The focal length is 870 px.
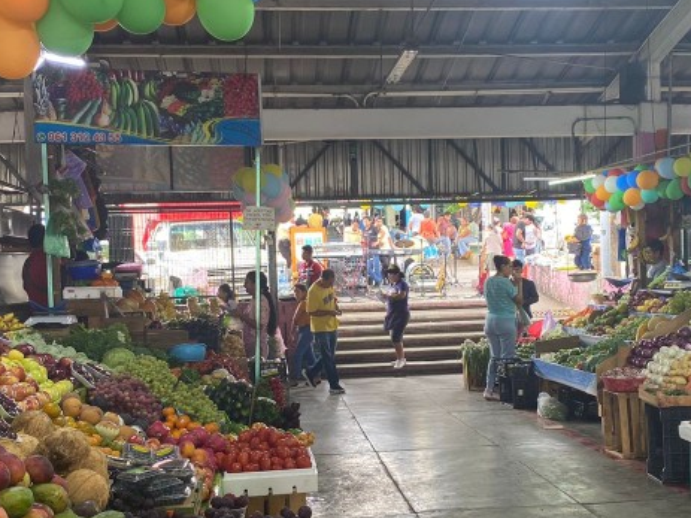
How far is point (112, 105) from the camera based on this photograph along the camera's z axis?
26.1ft

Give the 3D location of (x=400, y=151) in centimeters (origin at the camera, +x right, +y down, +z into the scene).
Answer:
(106, -203, 1670)

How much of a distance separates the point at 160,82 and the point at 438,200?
8.89m

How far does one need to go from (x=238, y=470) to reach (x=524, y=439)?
5151 millimetres

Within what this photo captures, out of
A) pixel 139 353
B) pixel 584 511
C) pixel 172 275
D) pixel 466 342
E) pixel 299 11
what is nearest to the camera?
pixel 584 511

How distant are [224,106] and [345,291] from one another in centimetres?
1782

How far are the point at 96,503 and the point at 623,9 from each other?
11.0m

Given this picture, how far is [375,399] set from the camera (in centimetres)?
1287

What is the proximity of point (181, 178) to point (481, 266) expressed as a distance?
15.2 m

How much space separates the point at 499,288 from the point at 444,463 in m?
3.93

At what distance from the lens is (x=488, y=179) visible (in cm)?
1684

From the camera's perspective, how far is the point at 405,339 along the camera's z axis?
56.3 feet

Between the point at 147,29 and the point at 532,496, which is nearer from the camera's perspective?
the point at 147,29

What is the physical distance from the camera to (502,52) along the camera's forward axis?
13338 mm

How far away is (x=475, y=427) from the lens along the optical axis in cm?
1010

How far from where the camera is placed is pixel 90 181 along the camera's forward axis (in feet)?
34.1

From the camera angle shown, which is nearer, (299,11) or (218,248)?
(299,11)

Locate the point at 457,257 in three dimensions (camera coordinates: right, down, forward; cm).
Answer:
(390, -4, 3015)

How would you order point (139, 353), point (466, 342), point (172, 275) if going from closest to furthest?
point (139, 353), point (466, 342), point (172, 275)

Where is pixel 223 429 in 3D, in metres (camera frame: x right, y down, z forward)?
(-0.88, 1.23, 6.22)

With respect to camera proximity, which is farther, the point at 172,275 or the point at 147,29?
the point at 172,275

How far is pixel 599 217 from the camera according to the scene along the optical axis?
24.0 meters

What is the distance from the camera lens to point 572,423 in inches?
410
